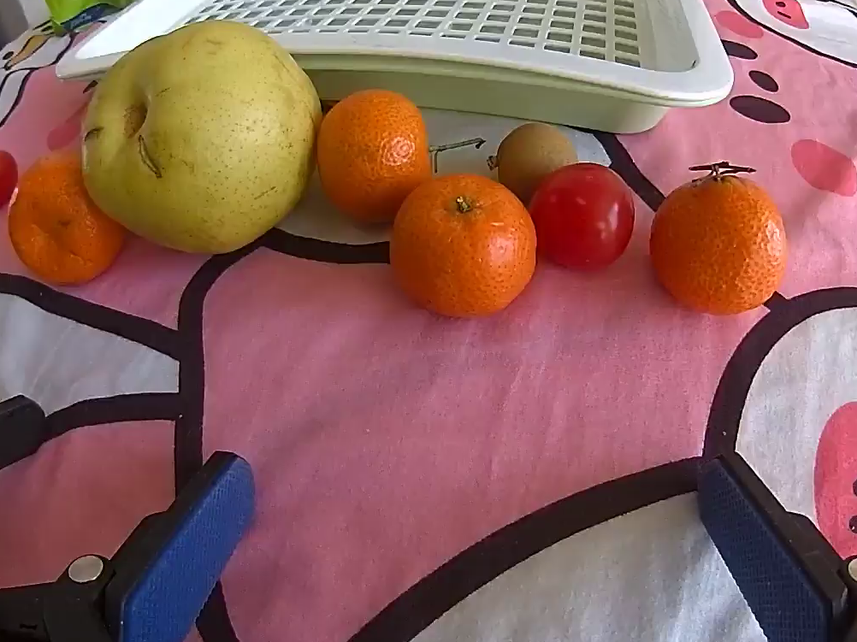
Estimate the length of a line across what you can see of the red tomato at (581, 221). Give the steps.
True size ≈ 2.8 cm
Opposite edges: (581, 163), (581, 268)
Apparent size = 268 − 163 = 105 px
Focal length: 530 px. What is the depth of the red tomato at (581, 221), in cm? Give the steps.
Depth = focal length × true size ÷ apparent size = 530 × 2.8 ÷ 105 = 14.1 cm
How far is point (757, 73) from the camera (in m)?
0.23
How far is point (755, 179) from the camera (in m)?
0.18
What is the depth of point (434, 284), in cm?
12.4
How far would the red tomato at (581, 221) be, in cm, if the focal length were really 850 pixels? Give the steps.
Depth = focal length × true size ÷ apparent size = 850 × 2.8 ÷ 105 = 22.7 cm
